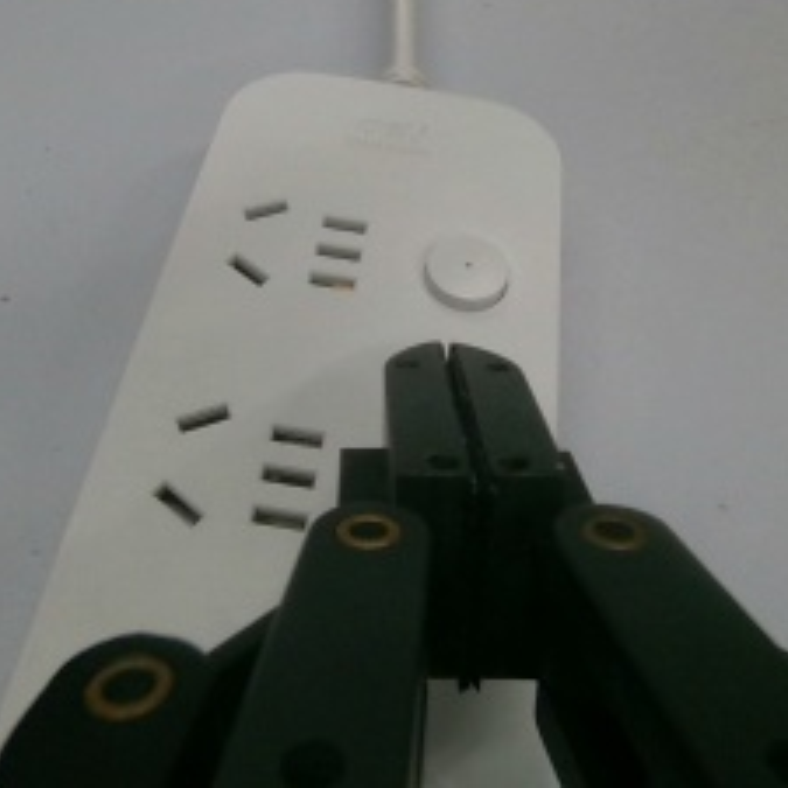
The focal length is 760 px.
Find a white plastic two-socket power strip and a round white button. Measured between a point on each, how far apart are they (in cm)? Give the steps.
White plastic two-socket power strip: at (365, 246), depth ≈ 13.3 cm
Round white button: at (467, 271), depth ≈ 13.0 cm
Offset across the image ≈ 1.8 cm
Depth offset = 13.3 - 13.0 = 0.3 cm
Total distance = √(offset across the image² + depth offset²) = √(1.8² + 0.3²) = 1.8 cm
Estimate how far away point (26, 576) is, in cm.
12.9
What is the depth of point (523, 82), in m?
0.20
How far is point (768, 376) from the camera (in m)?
0.16
